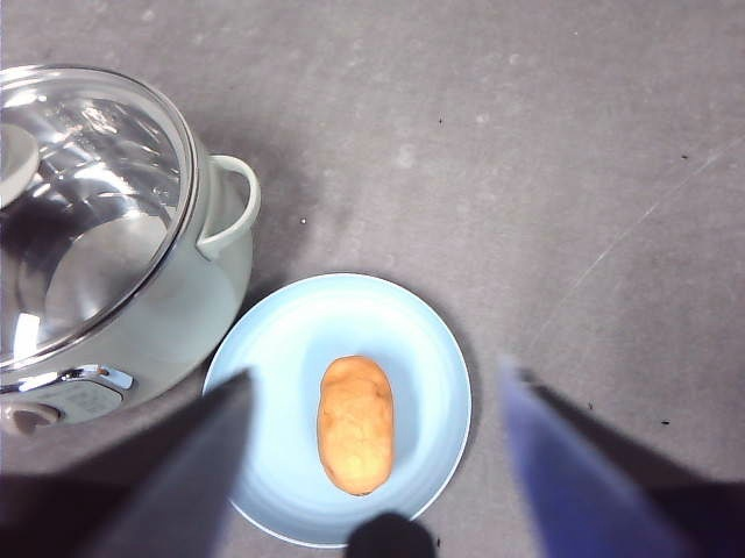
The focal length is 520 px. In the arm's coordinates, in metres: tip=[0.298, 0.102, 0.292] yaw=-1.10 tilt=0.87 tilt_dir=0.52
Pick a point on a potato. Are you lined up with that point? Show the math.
Potato: pixel (357, 422)
Going straight down, the gripper lands at: (398, 496)
Gap right in the image: about -0.026 m
Gap up in the image: about 0.040 m
Image right, in the arm's axes = (cos(yaw), sin(yaw)) = (cos(-1.10), sin(-1.10)) = (0.454, -0.891)
Image up, in the arm's axes = (-sin(yaw), cos(yaw)) = (0.891, 0.454)
Move = gap right * image right + gap up * image up = -0.026 * (0.454, -0.891) + 0.040 * (0.891, 0.454) = (0.024, 0.041) m
New position = tip + move = (0.298, 0.102) + (0.024, 0.041) = (0.322, 0.143) m
Length of the move = sqrt(0.024^2 + 0.041^2) = 0.048 m
Lined up (within 0.02 m)? 0.048 >= 0.02, so no
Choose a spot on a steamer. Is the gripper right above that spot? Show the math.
Steamer: pixel (176, 315)
Going straight down, the gripper lands at: (398, 496)
Gap right in the image: about -0.142 m
Gap up in the image: about 0.100 m
Image right, in the arm's axes = (cos(yaw), sin(yaw)) = (cos(-1.10), sin(-1.10)) = (0.454, -0.891)
Image up, in the arm's axes = (-sin(yaw), cos(yaw)) = (0.891, 0.454)
Move = gap right * image right + gap up * image up = -0.142 * (0.454, -0.891) + 0.100 * (0.891, 0.454) = (0.025, 0.172) m
New position = tip + move = (0.298, 0.102) + (0.025, 0.172) = (0.323, 0.274) m
Length of the move = sqrt(0.025^2 + 0.172^2) = 0.174 m
Lined up (within 0.02 m)? 0.174 >= 0.02, so no
